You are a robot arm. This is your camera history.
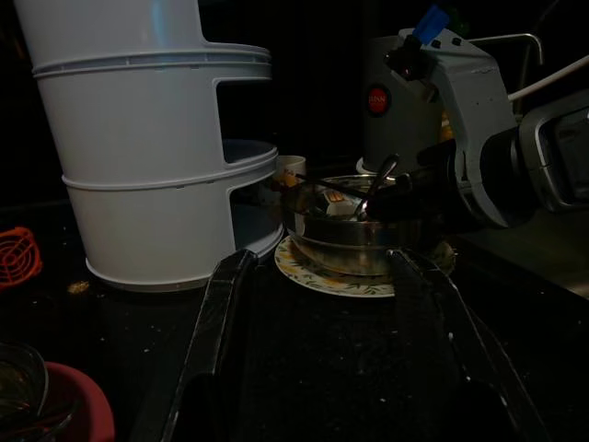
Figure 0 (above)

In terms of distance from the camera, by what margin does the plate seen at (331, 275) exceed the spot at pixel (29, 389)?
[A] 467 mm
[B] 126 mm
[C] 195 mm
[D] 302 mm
C
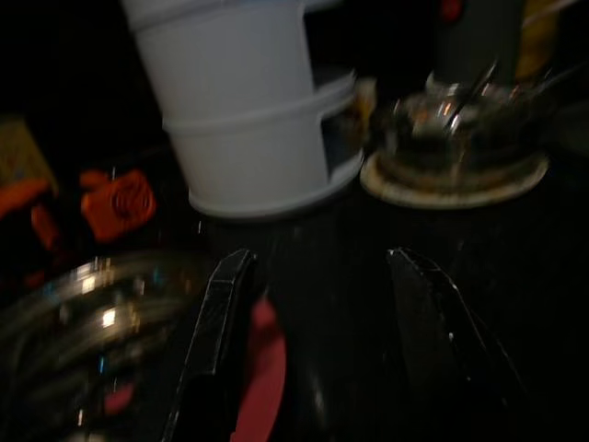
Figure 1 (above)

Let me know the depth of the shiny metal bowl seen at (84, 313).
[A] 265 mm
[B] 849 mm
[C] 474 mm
A
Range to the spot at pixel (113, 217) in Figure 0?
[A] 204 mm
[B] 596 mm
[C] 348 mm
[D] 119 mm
C
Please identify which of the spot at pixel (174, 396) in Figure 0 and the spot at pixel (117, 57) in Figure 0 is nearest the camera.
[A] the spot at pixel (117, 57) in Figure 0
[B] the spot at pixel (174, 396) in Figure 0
B
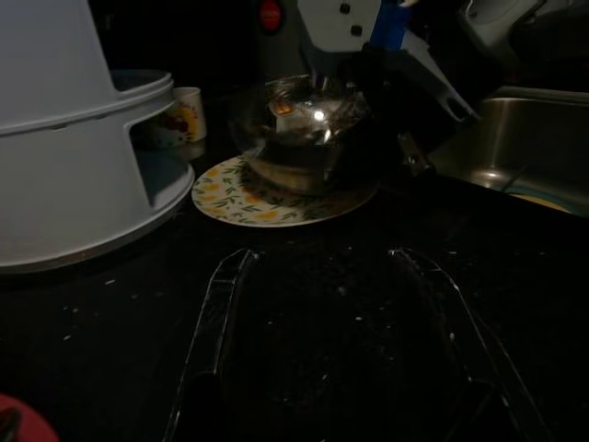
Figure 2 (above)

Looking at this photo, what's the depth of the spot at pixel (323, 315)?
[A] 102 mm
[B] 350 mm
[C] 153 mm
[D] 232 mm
D
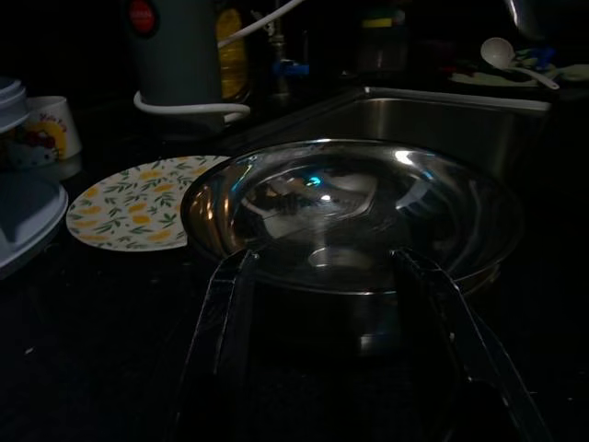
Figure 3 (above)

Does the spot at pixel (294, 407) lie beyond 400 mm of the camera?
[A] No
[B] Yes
A
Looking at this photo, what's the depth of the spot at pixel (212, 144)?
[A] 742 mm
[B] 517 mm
B
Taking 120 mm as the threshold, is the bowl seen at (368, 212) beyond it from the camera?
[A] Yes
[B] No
A
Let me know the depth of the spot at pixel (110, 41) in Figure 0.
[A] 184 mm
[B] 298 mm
B
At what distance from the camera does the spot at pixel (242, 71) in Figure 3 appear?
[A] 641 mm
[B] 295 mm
A
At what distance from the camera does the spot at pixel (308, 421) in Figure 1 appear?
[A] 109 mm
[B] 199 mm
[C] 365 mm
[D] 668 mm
B
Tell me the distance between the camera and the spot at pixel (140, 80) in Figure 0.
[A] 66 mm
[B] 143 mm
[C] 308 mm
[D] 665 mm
C
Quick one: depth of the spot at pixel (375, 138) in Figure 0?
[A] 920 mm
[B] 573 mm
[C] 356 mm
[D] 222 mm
B
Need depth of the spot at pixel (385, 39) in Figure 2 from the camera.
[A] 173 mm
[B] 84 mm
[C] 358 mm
A
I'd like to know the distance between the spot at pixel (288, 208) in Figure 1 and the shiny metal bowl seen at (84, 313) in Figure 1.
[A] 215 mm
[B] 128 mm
A
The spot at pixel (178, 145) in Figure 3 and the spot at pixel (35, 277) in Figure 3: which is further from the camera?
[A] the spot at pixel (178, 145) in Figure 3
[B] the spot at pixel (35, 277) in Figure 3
A
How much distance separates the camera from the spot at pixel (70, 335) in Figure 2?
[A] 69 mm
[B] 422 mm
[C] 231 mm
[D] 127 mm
C
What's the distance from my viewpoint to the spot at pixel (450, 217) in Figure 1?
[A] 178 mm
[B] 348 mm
B
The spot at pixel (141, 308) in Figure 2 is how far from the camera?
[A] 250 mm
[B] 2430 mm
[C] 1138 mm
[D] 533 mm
A
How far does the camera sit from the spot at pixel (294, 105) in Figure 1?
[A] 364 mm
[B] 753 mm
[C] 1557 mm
A
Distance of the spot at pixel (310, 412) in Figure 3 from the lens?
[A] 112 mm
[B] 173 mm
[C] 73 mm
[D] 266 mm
B
